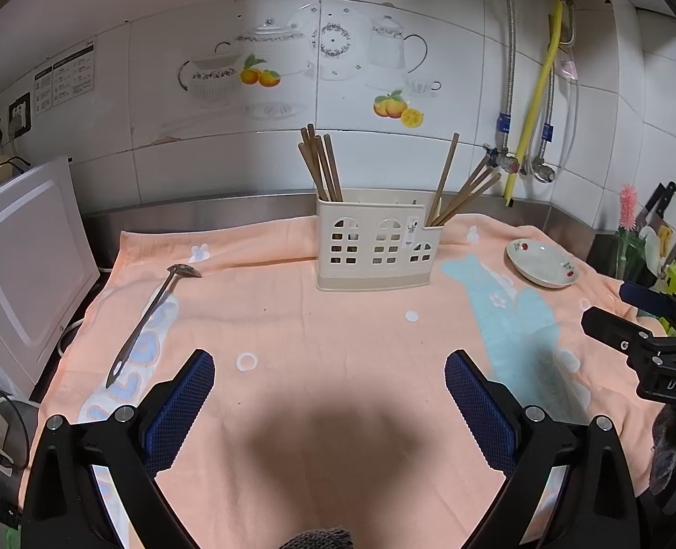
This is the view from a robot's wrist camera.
Question: Please give distance of point (404, 273) from the cream utensil holder at (376, 242). I need it in millimetres.
Answer: roughly 78 millimetres

Question: How far does point (171, 332) lie from the point of view of this shot (millimetres)?
Answer: roughly 319 millimetres

Question: how far away is the peach towel at (308, 343) from the metal ladle at (139, 326)
I need it in millimetres.
Answer: roughly 233 millimetres

Question: Please tell me the depth of the cream utensil holder at (376, 242) as seen from the camera. I need it in millimetres.
Answer: roughly 407 millimetres

Question: For the metal ladle at (139, 326) and point (404, 273), which is farther from the camera?
Answer: point (404, 273)

Question: What's the distance from my viewpoint to the peach towel at (308, 343) (millimetres)?
Answer: roughly 350 millimetres

Question: Judge whether point (94, 328) lies more than 100 millimetres away from the camera. Reply YES or NO.
Answer: YES

